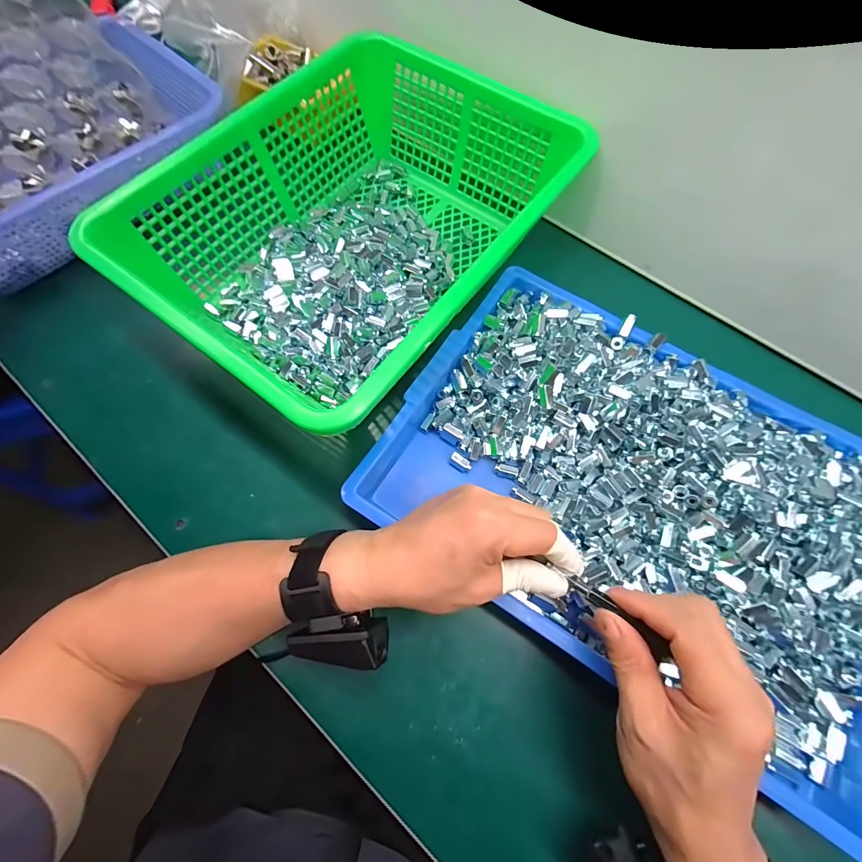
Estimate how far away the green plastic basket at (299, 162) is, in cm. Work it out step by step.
Edges: (449, 61), (195, 348)
Actual span ≈ 39.0 cm
Span in pixels = sqrt((449 - 195)^2 + (348 - 61)^2) = 383 px
Focal length ≈ 380 px
Depth = focal length * actual span / span in pixels = 380 * 39.0 / 383 = 38.7 cm
